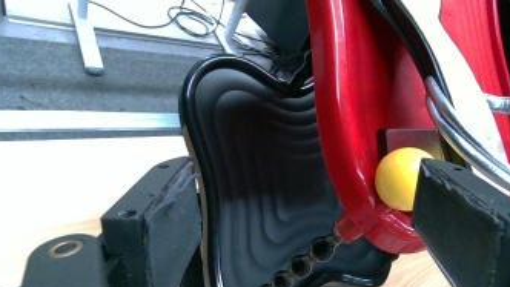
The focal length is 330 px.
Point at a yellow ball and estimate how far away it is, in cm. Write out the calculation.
Position in the image: (397, 171)
Opposite edges: (388, 204), (409, 148)
Size in pixels = sqrt((409 - 388)^2 + (204 - 148)^2) = 60 px
Real size: about 3.0 cm
Depth = focal length * real size / size in pixels = 330 * 3.0 / 60 = 16.5 cm
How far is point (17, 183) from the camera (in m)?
0.398
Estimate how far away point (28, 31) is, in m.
1.336
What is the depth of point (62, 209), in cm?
40.6
